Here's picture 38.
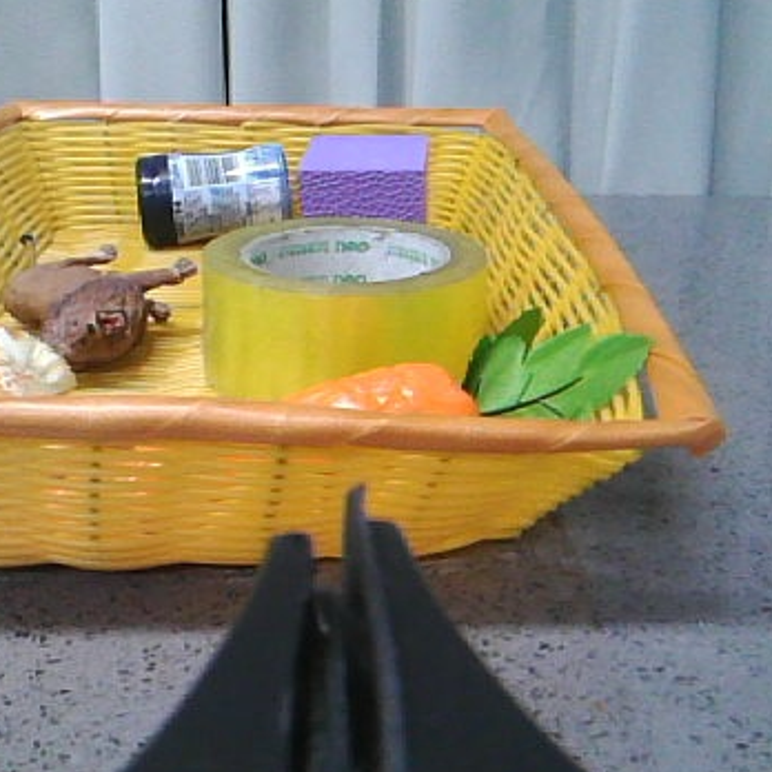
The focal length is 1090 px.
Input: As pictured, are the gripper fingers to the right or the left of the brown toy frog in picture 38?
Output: right
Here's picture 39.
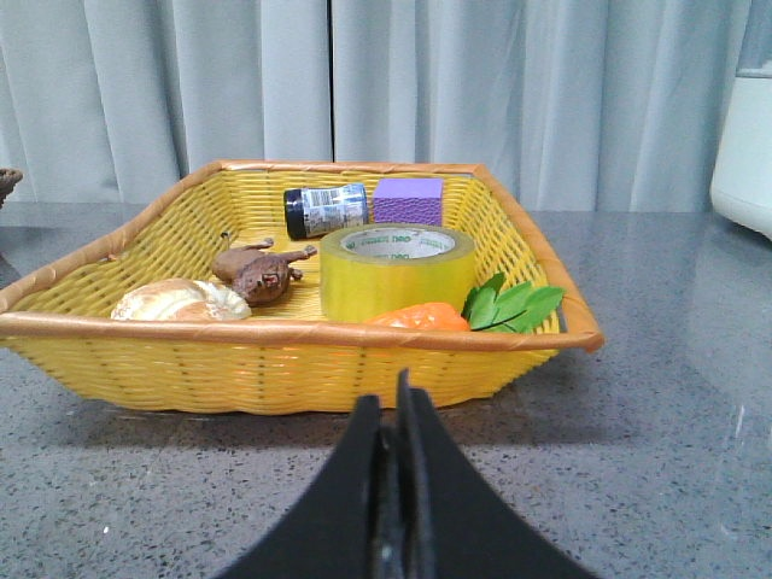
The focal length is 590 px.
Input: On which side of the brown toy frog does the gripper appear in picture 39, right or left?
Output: right
